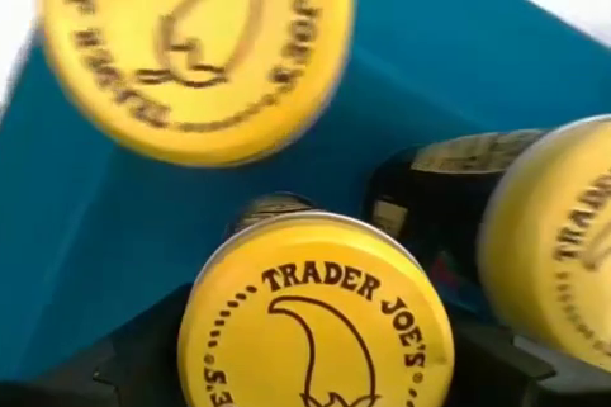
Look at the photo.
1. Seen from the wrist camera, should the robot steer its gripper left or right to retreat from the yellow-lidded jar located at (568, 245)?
left
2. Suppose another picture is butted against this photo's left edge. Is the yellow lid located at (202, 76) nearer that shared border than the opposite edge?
yes
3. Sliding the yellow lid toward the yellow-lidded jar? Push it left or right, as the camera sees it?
right
